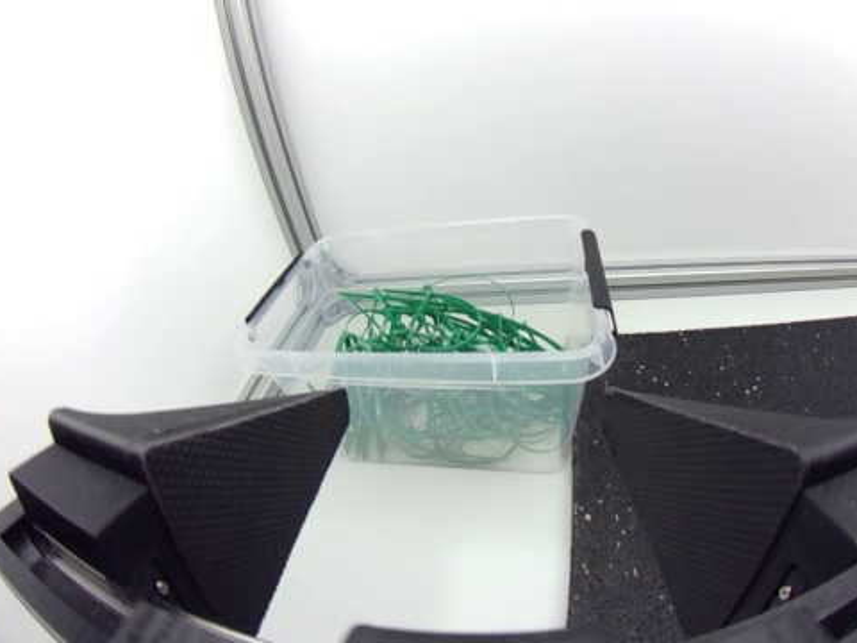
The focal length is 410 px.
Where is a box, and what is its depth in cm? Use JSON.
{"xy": [452, 409], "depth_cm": 29.2}
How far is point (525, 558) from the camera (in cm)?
27.7
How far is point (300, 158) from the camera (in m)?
0.526
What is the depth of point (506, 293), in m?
0.502
